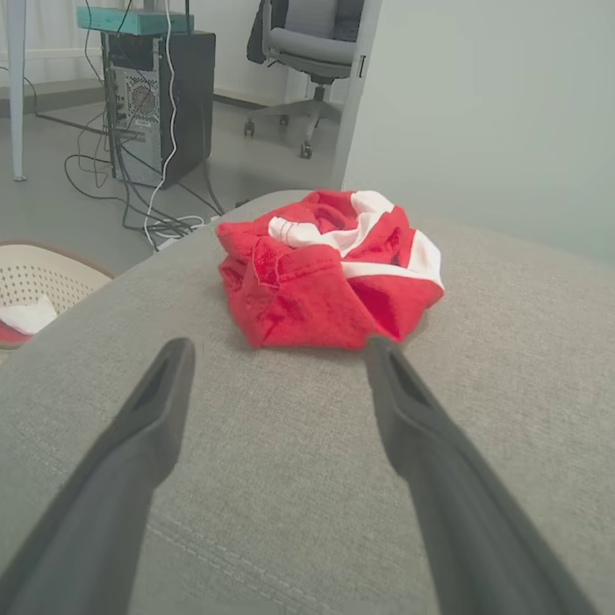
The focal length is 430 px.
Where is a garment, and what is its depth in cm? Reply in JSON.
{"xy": [331, 268], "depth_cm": 26.5}
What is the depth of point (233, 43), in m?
2.646
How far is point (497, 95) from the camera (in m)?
0.693
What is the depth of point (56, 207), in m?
1.293
